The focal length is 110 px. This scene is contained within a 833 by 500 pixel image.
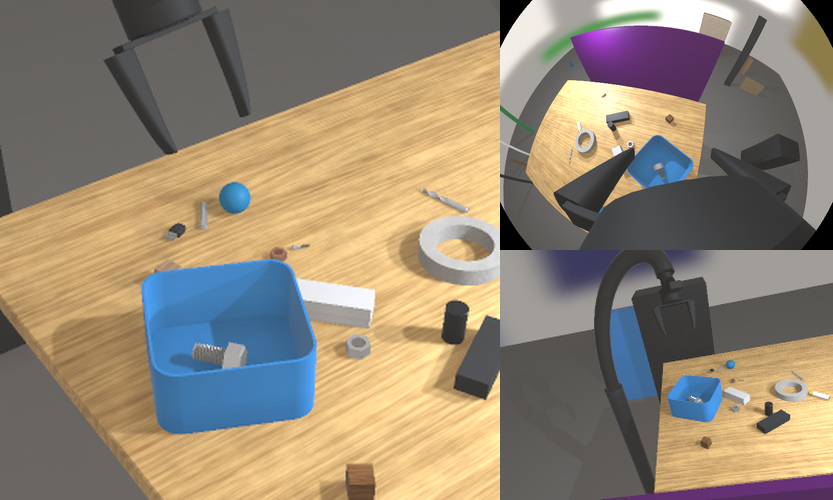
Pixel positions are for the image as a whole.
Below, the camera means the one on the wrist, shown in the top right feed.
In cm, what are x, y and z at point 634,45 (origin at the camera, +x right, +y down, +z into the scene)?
(-18.6, -46.9, 54.3)

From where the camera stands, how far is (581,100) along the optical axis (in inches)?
21.24

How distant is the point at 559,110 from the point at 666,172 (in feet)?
2.466

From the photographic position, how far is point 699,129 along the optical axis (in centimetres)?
50.6

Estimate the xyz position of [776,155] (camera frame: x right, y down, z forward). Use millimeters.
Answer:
(1122, 310, 746)

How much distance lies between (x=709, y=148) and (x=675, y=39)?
1.346 m

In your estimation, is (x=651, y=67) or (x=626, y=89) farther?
(x=651, y=67)

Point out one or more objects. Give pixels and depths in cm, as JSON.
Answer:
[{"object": "bin", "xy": [656, 157], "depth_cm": 43.9}, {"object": "cylinder", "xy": [612, 126], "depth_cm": 43.8}, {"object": "nut", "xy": [629, 142], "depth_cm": 45.0}, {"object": "block", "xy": [669, 119], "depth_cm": 49.0}, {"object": "bolt", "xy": [658, 169], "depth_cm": 39.6}]

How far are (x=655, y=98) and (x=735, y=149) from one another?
149.0 centimetres

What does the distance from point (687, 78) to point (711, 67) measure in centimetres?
17.8

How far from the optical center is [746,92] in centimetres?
201.6

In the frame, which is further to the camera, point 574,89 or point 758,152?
point 758,152

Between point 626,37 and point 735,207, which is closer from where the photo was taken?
point 735,207

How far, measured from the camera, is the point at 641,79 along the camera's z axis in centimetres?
79.4

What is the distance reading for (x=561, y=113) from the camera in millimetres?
494

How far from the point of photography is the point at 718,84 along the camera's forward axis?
201.9 cm

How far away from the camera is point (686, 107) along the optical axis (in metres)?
0.555

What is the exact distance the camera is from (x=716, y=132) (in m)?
1.558
